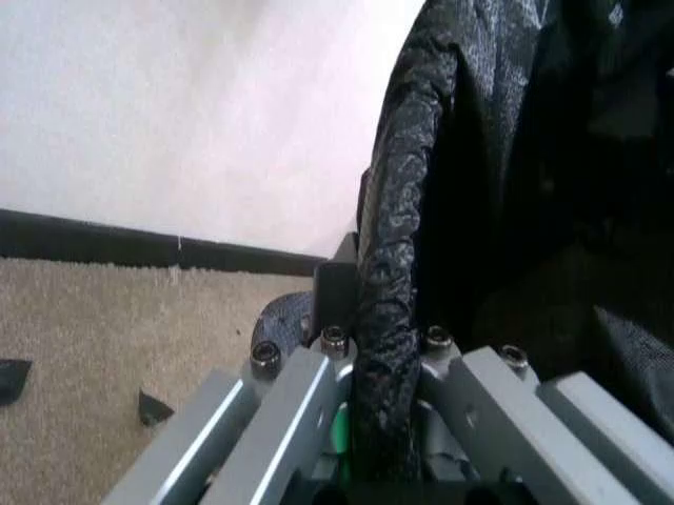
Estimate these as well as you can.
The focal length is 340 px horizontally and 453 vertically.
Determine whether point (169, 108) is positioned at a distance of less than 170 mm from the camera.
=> no
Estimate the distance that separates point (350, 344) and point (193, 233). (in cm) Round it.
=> They're about 52 cm apart.
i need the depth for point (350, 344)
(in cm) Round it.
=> Roughly 10 cm.
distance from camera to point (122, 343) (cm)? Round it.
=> 44 cm from the camera.
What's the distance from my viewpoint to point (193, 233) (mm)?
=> Depth: 556 mm.
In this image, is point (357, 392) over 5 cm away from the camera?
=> yes
